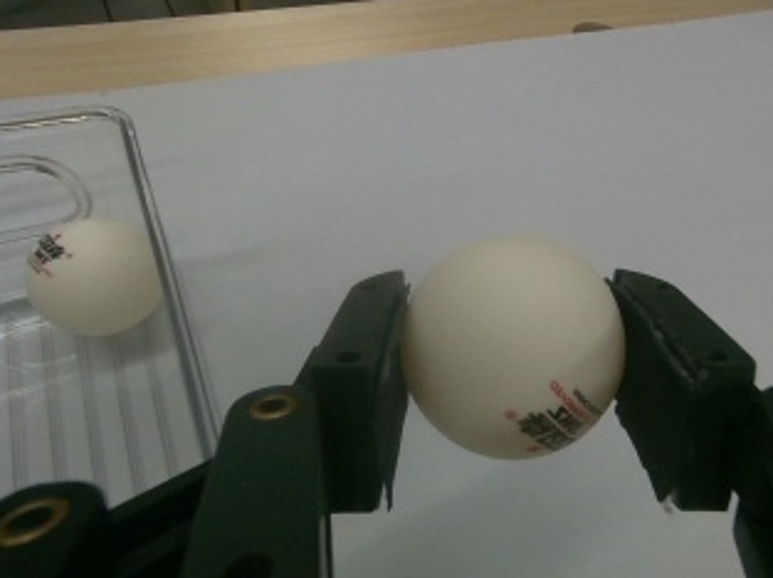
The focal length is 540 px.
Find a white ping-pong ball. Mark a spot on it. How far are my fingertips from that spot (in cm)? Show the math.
Where the fingertips would meet: at (503, 317), depth ≈ 11.4 cm
White ping-pong ball: at (92, 270), depth ≈ 16.8 cm
Ahead = object depth - fingertip depth = 16.8 - 11.4 = 5.4 cm
Right of the fingertips ≈ -12.5 cm
Down from the fingertips ≈ -1.1 cm
Total distance = √(ahead² + right² + down²) = √(5.4² + (-12.5)² + (-1.1)²) = 13.7 cm
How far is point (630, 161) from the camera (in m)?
0.311
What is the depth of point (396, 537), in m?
0.174
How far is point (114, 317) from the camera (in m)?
0.177
